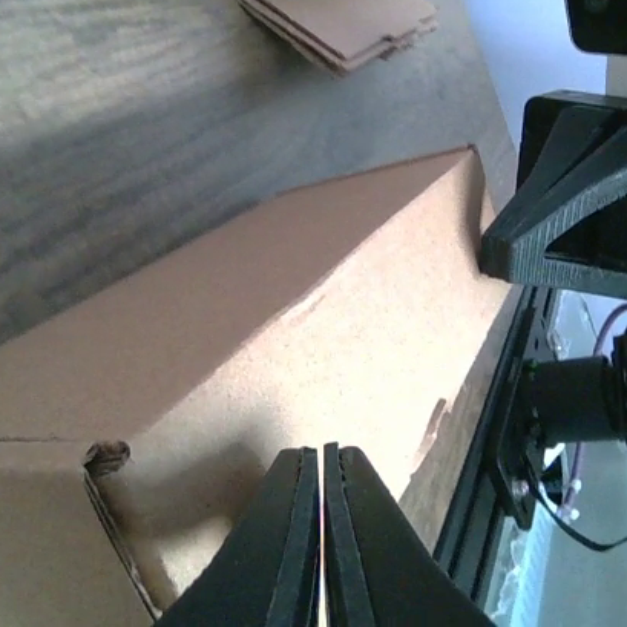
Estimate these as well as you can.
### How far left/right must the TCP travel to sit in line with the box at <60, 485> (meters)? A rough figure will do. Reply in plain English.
The lateral move that lines the hand up with the box at <60, 485> is 0.04 m to the left.

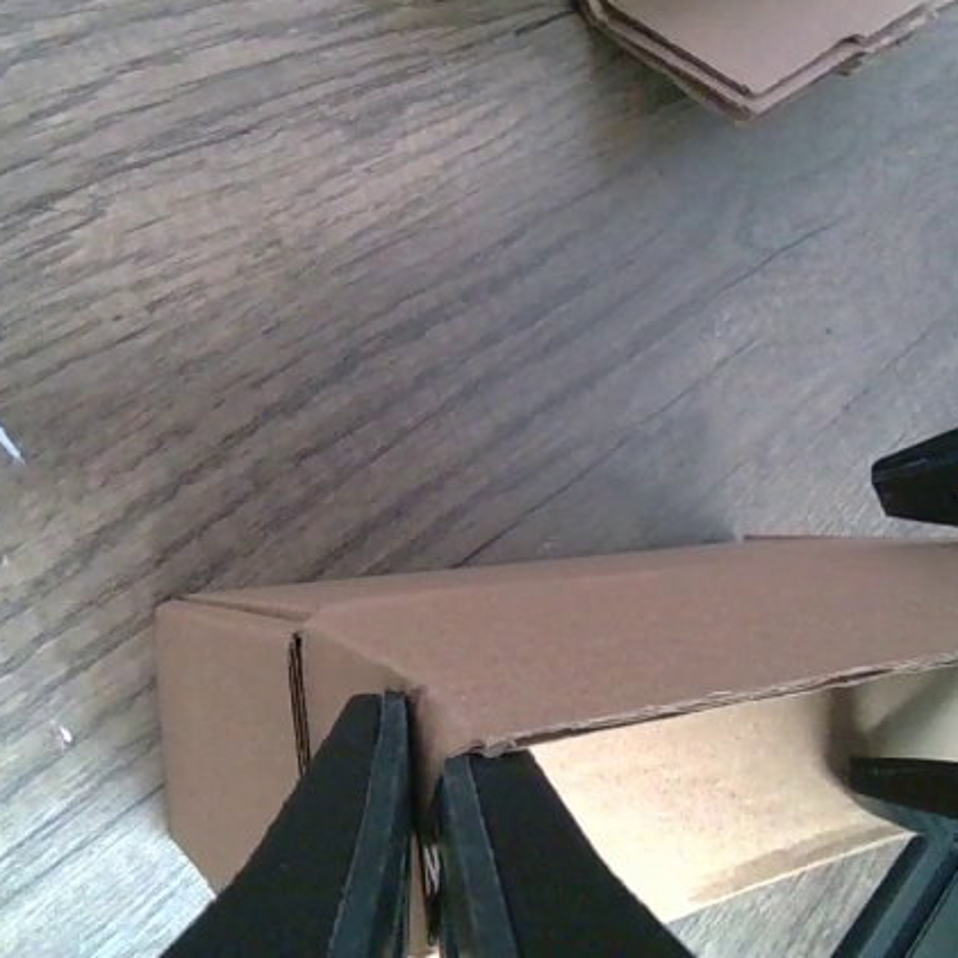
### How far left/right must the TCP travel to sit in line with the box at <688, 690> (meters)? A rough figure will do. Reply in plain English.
The lateral move that lines the hand up with the box at <688, 690> is 0.03 m to the right.

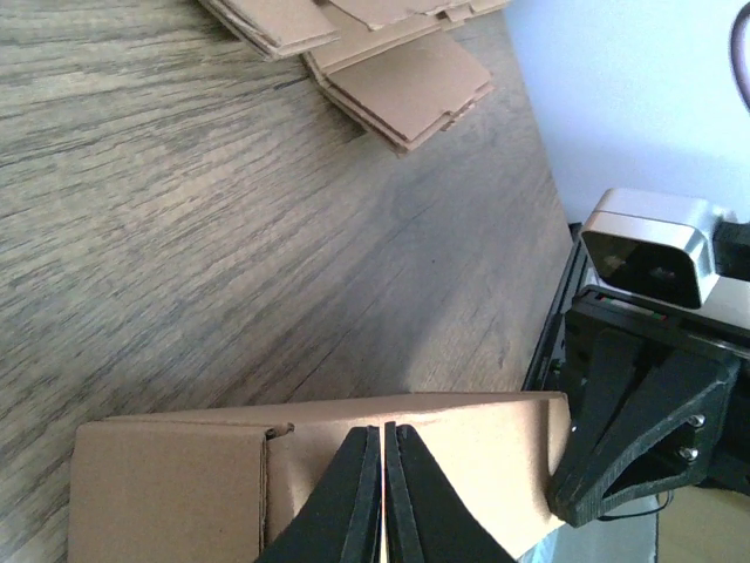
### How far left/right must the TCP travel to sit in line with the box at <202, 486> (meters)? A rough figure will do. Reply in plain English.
The lateral move that lines the hand up with the box at <202, 486> is 0.04 m to the left.

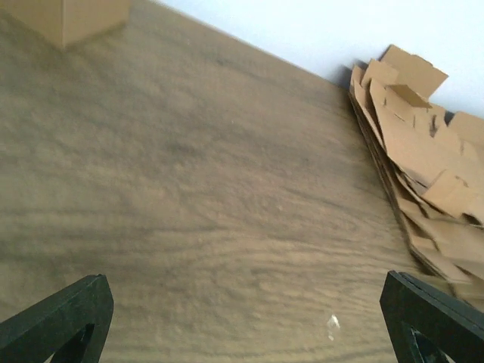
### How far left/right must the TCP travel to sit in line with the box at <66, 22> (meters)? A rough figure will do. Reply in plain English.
The lateral move that lines the hand up with the box at <66, 22> is 0.18 m to the left.

